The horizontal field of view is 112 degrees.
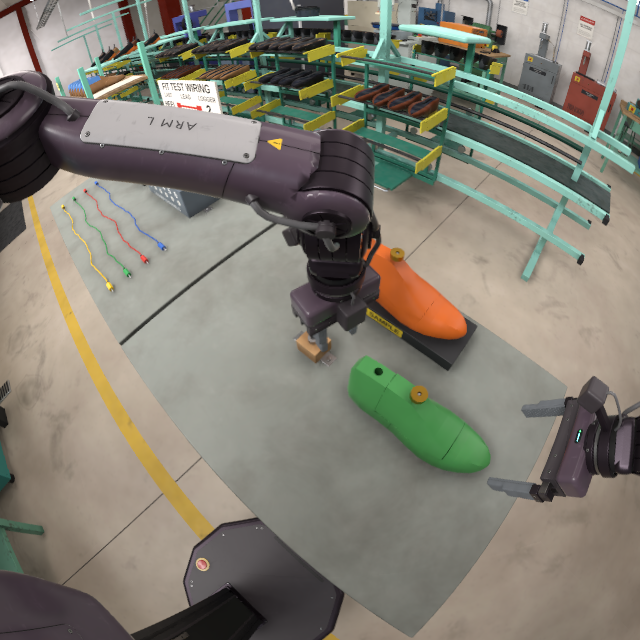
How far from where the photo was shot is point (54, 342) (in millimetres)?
1613

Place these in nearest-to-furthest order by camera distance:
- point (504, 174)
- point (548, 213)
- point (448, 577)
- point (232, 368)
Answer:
point (448, 577)
point (232, 368)
point (504, 174)
point (548, 213)

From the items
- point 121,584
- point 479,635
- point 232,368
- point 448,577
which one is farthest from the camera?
point 121,584

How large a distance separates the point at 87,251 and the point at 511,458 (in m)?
1.227

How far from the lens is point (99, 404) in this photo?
1.387 m

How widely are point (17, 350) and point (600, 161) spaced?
6.429 meters

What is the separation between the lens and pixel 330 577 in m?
0.391

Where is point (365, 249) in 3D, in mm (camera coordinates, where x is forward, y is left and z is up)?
(315, -45, 69)

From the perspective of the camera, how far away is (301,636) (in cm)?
66.1

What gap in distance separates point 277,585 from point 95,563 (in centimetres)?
94.3

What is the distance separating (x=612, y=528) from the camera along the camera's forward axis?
0.877m

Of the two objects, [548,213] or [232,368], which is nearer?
[232,368]

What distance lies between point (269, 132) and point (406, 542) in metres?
0.553

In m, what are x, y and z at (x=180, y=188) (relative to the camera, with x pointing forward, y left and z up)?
(0.215, 0.104, 0.098)

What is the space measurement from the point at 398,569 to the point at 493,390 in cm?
36.1

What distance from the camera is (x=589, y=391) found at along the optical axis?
223 millimetres

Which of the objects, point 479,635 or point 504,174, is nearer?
point 479,635

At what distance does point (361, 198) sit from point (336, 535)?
0.468 m

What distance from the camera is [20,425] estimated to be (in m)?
1.292

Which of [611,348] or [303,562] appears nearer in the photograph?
[303,562]

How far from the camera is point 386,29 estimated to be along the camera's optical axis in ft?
4.546

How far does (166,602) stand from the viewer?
0.876 m

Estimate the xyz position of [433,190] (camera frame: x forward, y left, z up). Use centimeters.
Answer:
(223.6, -85.6, 97.7)
